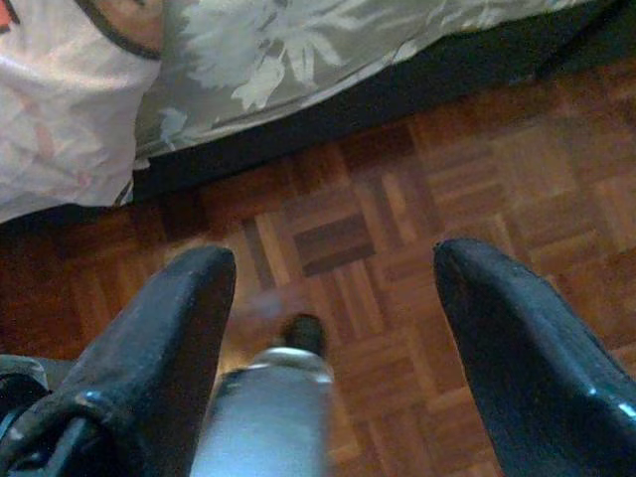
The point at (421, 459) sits 67.2cm from the camera.
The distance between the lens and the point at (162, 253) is 68.4cm.
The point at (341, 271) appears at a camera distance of 69.1cm.
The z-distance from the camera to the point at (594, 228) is 71.3cm.
